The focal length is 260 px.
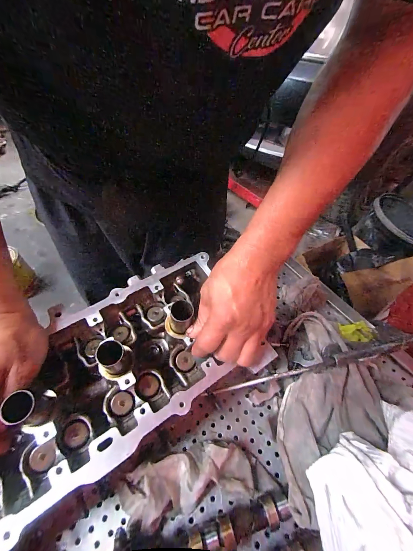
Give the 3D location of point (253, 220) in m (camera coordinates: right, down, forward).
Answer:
(0.049, -0.058, 0.272)

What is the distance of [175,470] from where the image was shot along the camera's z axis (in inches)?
12.06

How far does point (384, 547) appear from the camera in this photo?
25.5 centimetres

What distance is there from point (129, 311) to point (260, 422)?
0.248 meters

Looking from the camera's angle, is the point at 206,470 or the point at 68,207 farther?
the point at 68,207

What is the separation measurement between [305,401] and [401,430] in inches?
4.05

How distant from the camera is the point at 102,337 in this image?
319mm

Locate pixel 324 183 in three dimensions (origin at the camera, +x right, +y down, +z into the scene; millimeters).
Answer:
(111, -86, 243)

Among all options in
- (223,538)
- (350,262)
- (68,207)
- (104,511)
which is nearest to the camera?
(223,538)

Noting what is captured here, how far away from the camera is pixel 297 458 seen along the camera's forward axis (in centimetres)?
31.6

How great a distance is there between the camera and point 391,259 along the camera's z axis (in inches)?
40.72

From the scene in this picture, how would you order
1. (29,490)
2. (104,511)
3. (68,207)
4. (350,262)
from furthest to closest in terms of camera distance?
1. (350,262)
2. (68,207)
3. (104,511)
4. (29,490)

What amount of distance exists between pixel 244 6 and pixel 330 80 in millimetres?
145

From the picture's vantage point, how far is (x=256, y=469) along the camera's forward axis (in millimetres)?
338

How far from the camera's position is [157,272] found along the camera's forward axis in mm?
359

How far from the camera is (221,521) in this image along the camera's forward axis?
0.279 meters

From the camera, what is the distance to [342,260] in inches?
47.57

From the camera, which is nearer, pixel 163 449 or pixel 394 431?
pixel 394 431

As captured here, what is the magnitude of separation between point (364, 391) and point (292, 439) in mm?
116

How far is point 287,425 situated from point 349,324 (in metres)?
0.214

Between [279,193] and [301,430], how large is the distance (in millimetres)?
291

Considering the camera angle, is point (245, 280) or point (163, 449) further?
point (163, 449)

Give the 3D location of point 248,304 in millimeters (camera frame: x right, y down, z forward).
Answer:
(42, 29, 260)
